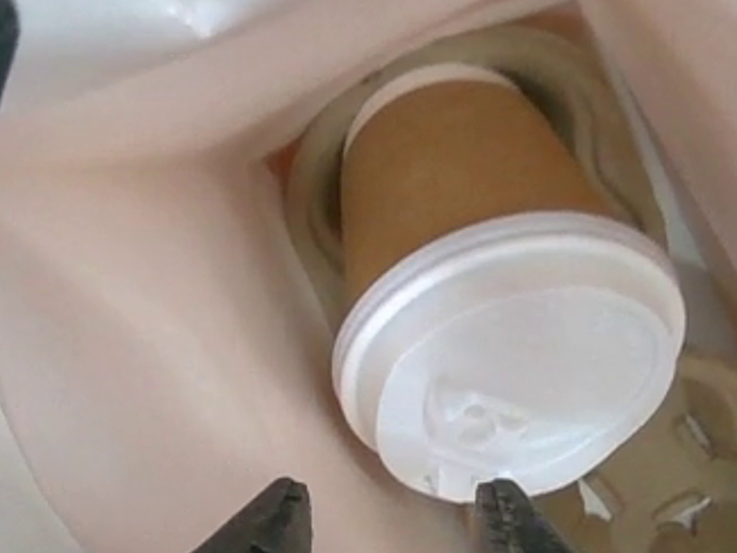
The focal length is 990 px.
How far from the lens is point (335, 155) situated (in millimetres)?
287

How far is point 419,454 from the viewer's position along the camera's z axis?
0.771 feet

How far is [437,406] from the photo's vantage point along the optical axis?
0.750ft

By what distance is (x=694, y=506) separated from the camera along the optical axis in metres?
0.322

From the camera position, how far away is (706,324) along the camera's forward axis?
12.08 inches

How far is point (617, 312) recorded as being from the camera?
219mm

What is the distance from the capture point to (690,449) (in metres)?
0.320

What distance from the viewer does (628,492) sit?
33.0 cm
